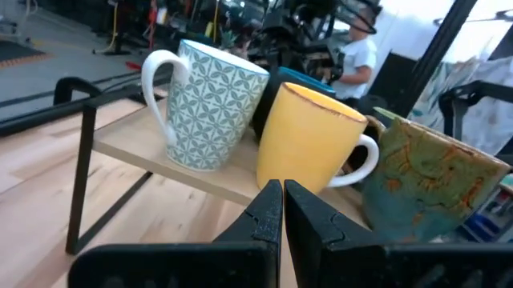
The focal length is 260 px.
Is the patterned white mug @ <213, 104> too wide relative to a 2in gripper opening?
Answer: Yes.
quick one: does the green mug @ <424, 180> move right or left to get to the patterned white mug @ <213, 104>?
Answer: Left.
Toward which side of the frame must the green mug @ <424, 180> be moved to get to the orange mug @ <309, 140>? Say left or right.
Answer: Left.
